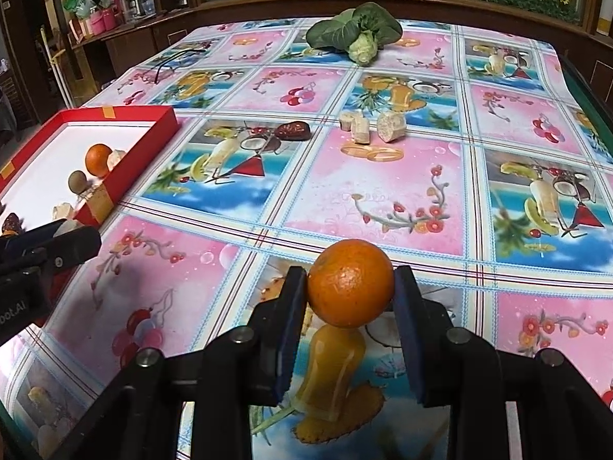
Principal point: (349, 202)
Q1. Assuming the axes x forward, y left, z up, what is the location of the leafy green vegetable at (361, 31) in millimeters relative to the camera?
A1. 411, -20, 234

